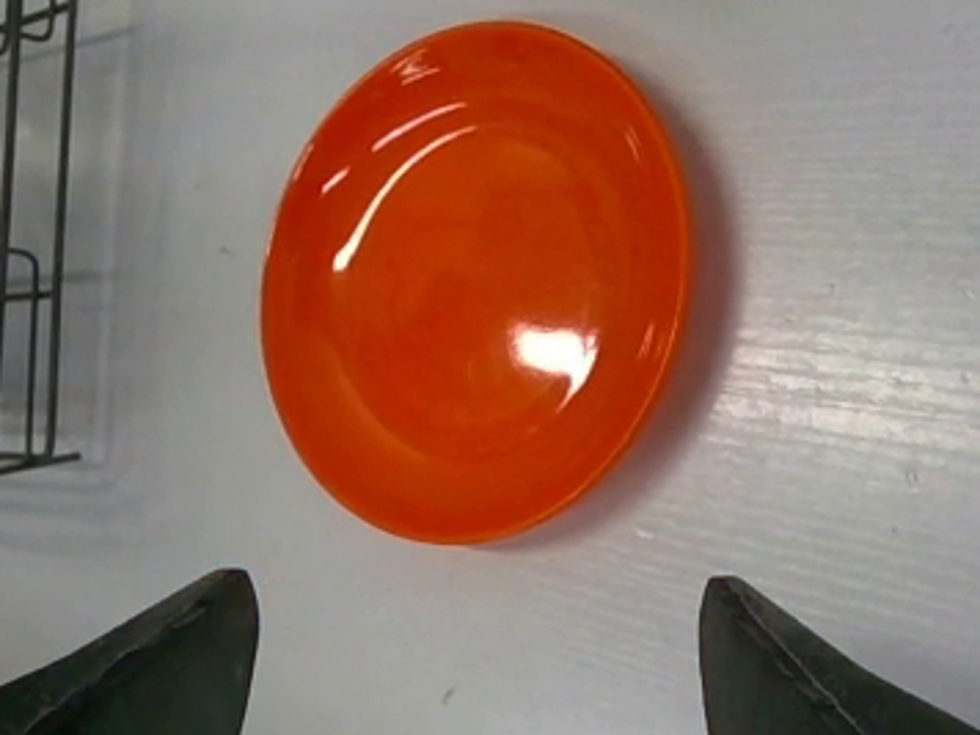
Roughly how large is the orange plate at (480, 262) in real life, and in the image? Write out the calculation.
Real size ~ 14.9 cm
Edge pixels: (404, 536), (549, 30)
Apparent size = sqrt((549 - 404)**2 + (536 - 30)**2) = 526 px
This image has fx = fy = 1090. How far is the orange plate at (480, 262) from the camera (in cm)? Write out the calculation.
Depth = focal length * real size / apparent size = 1090 * 14.9 / 526 = 30.9 cm
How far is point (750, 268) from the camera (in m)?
0.281
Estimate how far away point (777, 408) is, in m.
0.276
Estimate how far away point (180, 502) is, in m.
0.396
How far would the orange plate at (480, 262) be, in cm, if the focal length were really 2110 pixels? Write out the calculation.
Depth = focal length * real size / apparent size = 2110 * 14.9 / 526 = 59.8 cm
